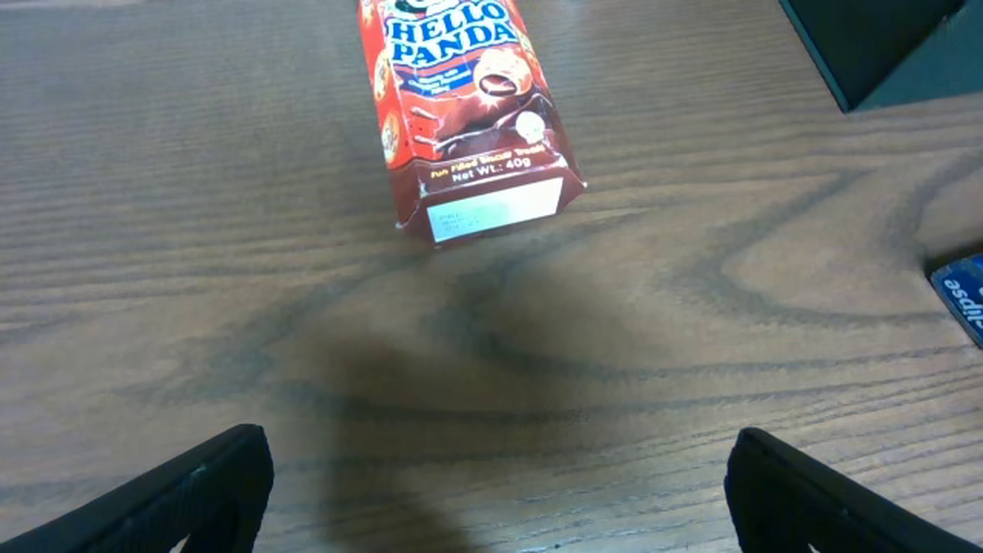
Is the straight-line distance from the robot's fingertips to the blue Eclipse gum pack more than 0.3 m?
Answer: no
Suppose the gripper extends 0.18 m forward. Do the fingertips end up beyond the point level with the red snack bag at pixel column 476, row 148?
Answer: yes
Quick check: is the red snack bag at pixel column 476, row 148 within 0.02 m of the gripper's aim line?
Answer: no
